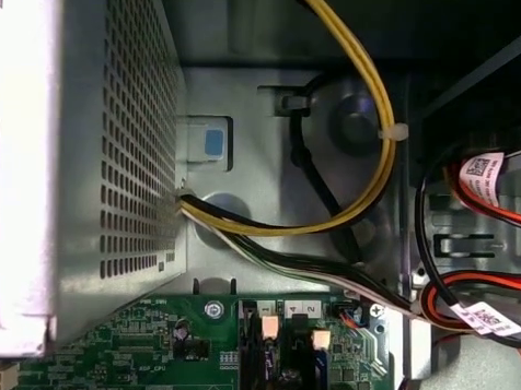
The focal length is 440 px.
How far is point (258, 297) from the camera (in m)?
0.196
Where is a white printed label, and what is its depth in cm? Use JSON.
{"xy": [481, 170], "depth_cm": 14.0}
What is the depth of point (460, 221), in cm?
20.3
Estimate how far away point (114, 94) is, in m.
0.080
